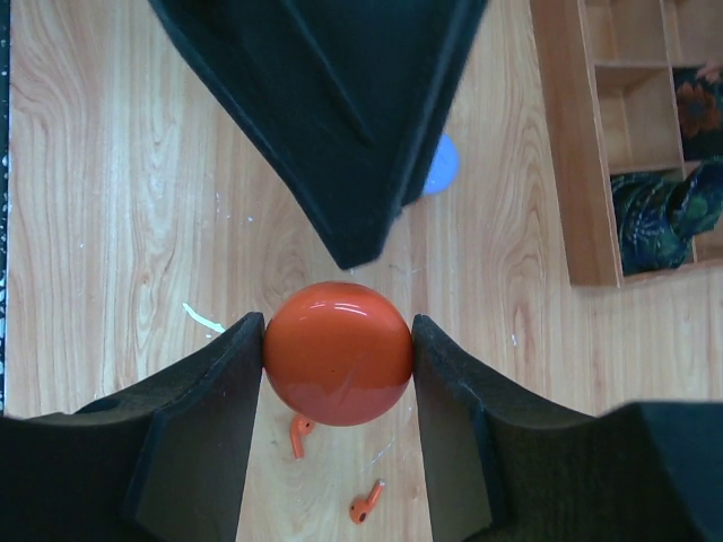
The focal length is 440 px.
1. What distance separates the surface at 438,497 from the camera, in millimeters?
103 mm.
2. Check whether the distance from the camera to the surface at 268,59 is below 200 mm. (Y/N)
Y.
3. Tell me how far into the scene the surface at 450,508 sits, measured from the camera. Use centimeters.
9.0 cm.
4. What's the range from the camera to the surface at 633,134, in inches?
15.7 in.
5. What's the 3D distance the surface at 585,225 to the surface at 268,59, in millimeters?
329 mm.
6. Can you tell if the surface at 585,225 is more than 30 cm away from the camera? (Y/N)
Y.
